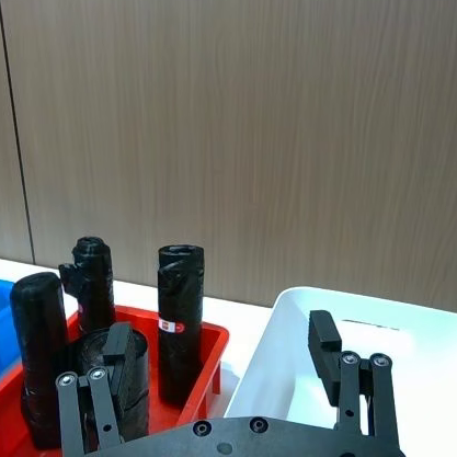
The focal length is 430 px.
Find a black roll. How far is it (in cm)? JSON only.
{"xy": [181, 273], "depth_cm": 41.0}
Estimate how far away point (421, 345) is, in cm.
42.7
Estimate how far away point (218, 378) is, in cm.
45.8
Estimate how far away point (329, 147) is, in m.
0.536
